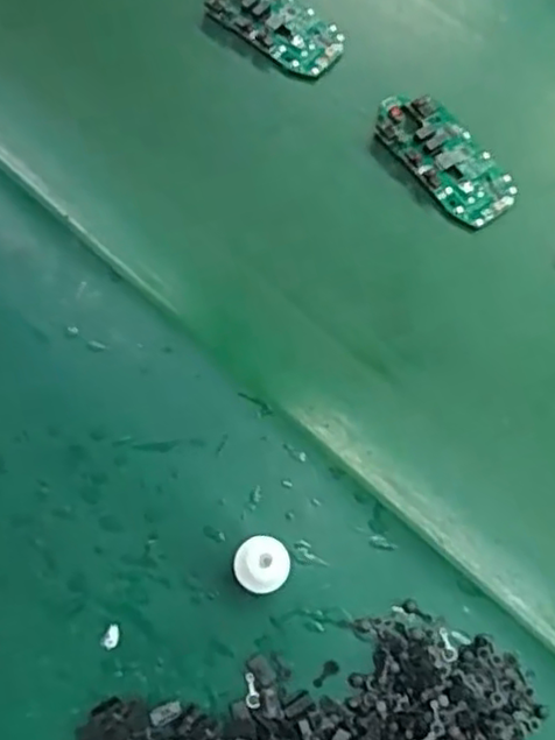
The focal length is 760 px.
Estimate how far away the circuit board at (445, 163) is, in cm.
45.9
